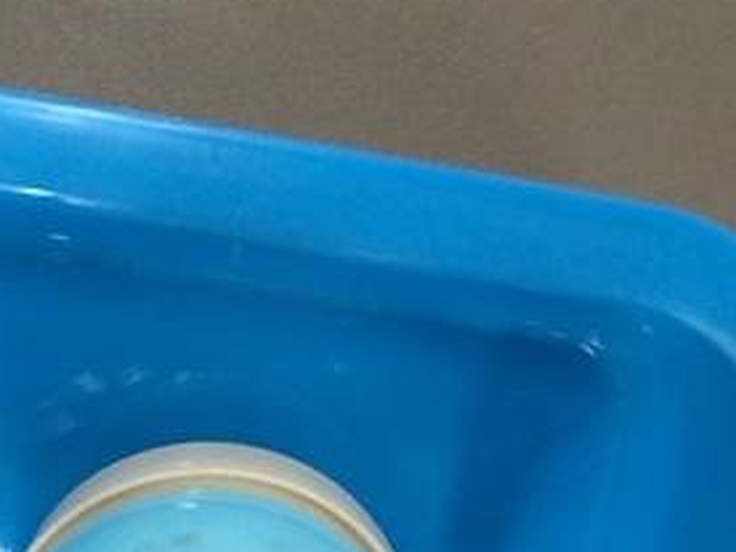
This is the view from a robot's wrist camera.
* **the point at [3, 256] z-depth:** 157 millimeters
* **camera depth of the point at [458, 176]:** 135 millimeters
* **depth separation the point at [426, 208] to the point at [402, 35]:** 28 millimeters
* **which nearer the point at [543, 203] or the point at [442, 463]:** The point at [543, 203]
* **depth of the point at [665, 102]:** 170 millimeters
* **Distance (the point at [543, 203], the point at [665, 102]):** 45 millimeters
